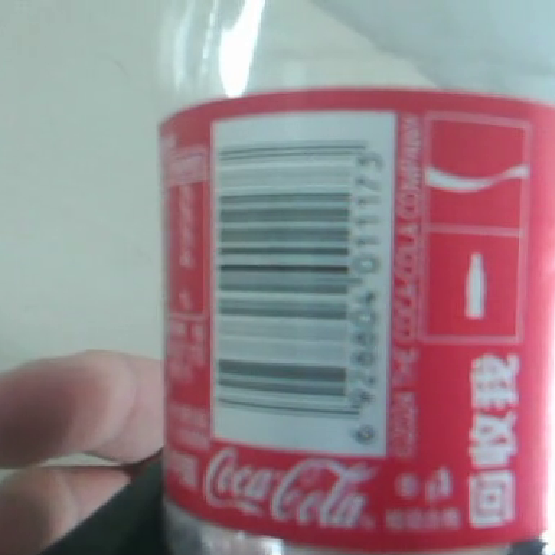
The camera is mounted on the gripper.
The red label @ (x=378, y=317): how far above or below the gripper axis, as the wrist camera sees it?
up 4.6 cm
From this vantage point, how far off is the red label @ (x=378, y=317)?
7.1 cm
